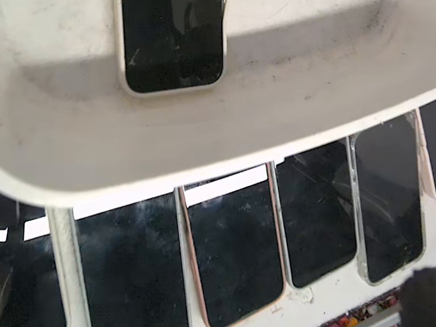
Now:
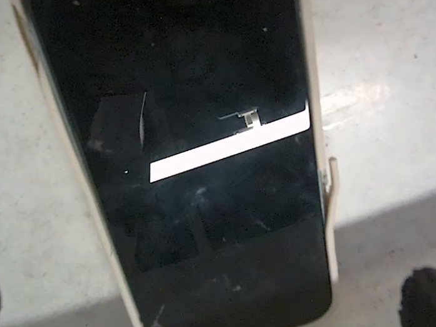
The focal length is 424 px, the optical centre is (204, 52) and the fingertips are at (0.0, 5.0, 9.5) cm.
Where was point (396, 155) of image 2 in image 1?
out of view
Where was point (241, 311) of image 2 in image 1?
[176, 65]
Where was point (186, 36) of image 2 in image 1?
out of view
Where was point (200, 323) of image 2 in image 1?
[155, 67]
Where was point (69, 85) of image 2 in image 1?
out of view
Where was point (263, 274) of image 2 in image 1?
[192, 41]
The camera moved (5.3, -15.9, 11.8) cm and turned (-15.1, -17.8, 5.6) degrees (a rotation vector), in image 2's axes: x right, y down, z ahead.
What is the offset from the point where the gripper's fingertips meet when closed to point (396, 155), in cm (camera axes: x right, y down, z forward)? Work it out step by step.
In image 1: out of view, so can't triangulate
Depth by eye: about 15.3 cm
Right of the camera: about 6.9 cm
Down from the camera: about 3.5 cm
Offset = (right, down, depth) - fingertips = (6.9, 3.5, 15.3) - (0.0, 5.0, 9.5) = (6.9, -1.5, 5.8) cm
Is that point where the fingertips would close? no
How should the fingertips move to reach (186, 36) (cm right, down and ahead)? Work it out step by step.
In image 1: out of view, so can't triangulate
Depth by eye: about 12.4 cm
Right of the camera = (x - centre x) * depth / focal length = (186 - 204) * 12.4 / 424 = -0.5 cm
Down from the camera = (y - centre y) * depth / focal length = (36 - 52) * 12.4 / 424 = -0.5 cm
Offset = (right, down, depth) - fingertips = (-0.5, -0.5, 12.4) - (0.0, 5.0, 9.5) = (-0.5, -5.5, 2.9) cm
Is that point where the fingertips would close? no
